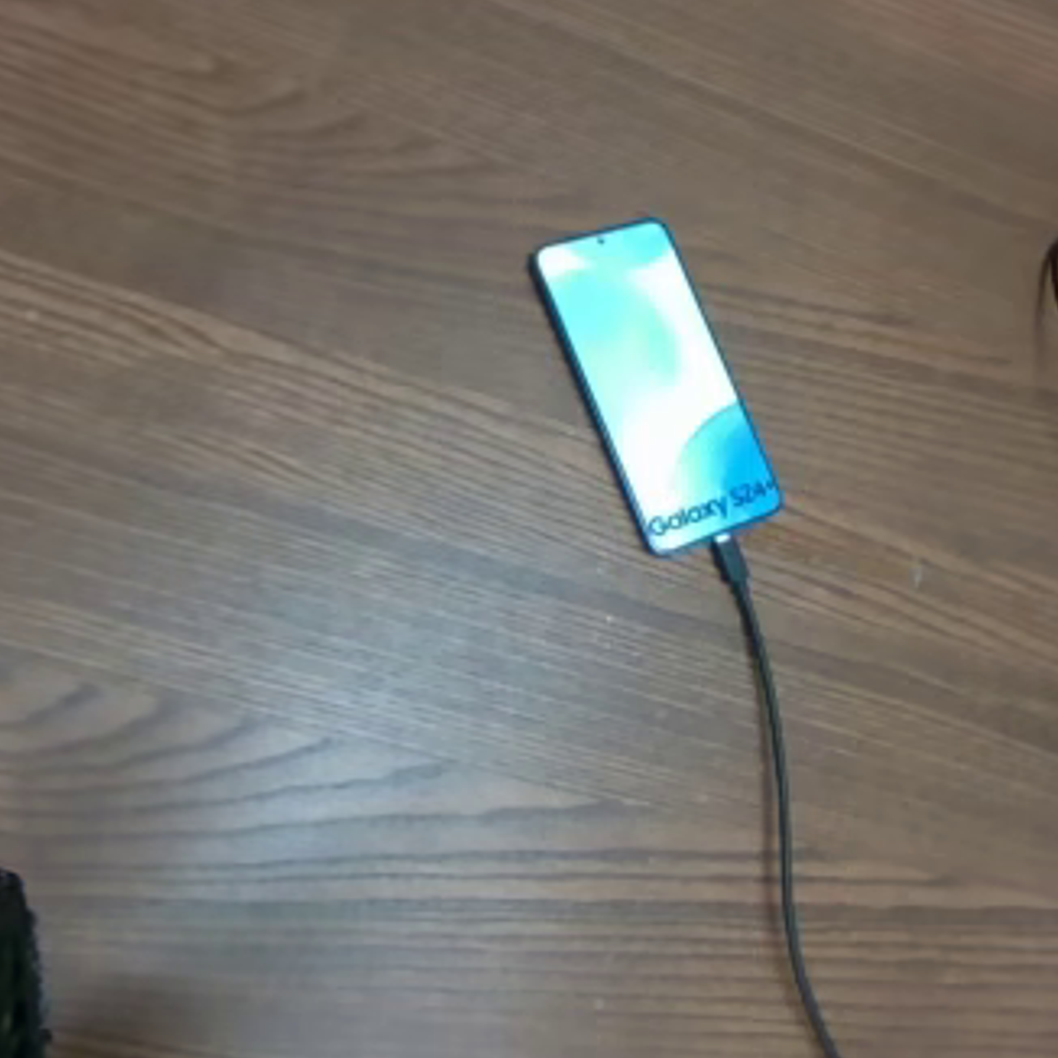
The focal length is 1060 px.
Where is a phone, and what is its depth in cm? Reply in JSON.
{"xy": [615, 277], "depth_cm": 50.3}
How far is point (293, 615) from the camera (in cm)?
43.3
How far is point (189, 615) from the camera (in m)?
0.420
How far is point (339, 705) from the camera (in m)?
0.431
